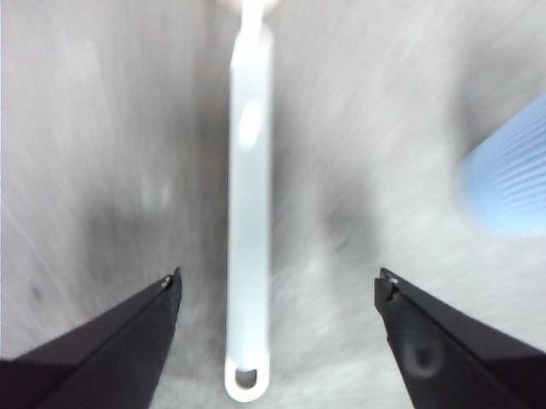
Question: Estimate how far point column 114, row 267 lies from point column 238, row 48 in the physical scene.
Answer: 14.0 centimetres

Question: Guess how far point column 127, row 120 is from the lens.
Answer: 20.6 centimetres

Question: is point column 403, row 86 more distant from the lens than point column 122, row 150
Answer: yes

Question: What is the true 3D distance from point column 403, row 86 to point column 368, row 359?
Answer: 16.6 centimetres

